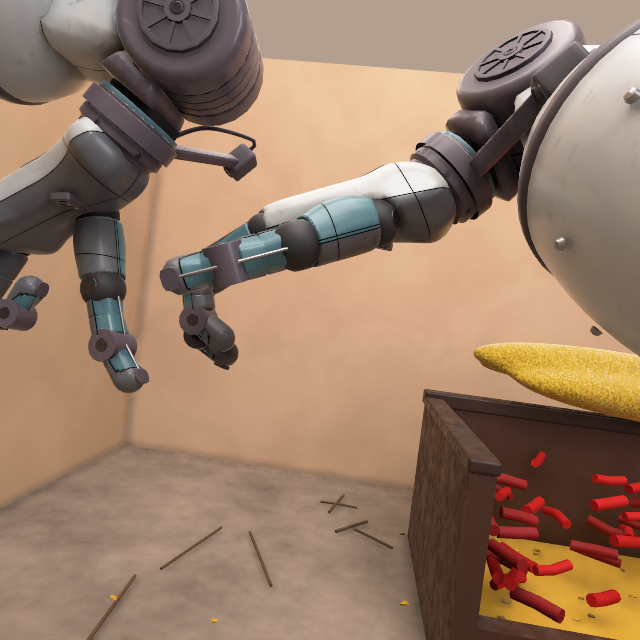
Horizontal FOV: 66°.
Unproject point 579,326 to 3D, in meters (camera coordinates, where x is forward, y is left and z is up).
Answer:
(2.194, -1.147, -0.029)

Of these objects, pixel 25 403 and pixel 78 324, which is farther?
pixel 78 324

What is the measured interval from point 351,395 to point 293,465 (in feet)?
1.404

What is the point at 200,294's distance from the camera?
32.4 centimetres

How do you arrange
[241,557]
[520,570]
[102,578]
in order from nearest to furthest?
1. [520,570]
2. [102,578]
3. [241,557]

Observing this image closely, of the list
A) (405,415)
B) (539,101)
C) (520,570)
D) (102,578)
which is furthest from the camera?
(405,415)

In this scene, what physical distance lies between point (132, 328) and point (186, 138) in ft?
3.074

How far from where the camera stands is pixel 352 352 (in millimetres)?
2291

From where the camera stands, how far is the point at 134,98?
1.018ft

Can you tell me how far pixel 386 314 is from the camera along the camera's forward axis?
7.464 ft

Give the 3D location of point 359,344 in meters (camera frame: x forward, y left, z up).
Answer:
(2.288, -0.182, -0.113)

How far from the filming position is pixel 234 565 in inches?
56.35

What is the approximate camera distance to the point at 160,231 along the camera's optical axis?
237.6 cm

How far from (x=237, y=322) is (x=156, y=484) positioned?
787mm

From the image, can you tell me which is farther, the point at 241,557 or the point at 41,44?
the point at 241,557

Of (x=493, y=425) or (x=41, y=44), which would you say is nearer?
(x=41, y=44)

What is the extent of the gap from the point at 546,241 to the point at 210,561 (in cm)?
147.8

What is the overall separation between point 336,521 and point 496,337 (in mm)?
1066

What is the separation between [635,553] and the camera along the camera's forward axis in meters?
1.654

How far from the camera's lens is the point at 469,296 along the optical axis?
2239 millimetres

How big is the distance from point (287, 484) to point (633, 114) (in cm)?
213.0

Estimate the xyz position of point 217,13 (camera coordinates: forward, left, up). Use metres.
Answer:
(0.290, 0.060, 0.179)

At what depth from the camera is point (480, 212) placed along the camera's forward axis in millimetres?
333
